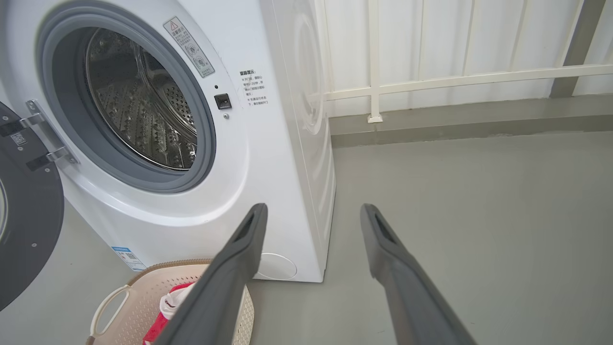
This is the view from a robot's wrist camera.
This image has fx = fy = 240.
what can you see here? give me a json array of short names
["washing machine", "laundry basket", "red and white cloth", "railing", "gripper fingers", "floor"]
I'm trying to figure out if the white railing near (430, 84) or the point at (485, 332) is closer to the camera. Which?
the point at (485, 332)
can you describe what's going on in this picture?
a white front-loading washer stands on a plain grey floor with its round door swung open and the drum showing. a light-coloured basket with something red and white in it sits in front, and a pale railing runs along the back. two dark gripper fingers reach in from the bottom.
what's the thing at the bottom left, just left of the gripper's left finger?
a laundry basket
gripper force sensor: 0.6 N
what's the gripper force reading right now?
0.6 N
